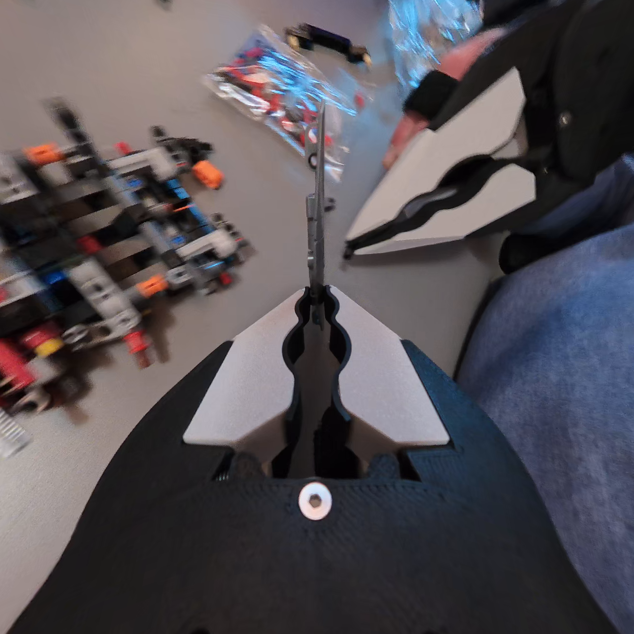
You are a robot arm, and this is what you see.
| the spot at x=23, y=130 depth from viewpoint | 12.7 centimetres |
| nearer to lens (the grey table at pixel x=120, y=68 / the long grey curved panel at pixel x=316, y=205) | the long grey curved panel |
| the partly built lego model at pixel x=103, y=247 camera range | 12.6 centimetres |
| depth at the spot at x=21, y=625 | 3.9 centimetres |
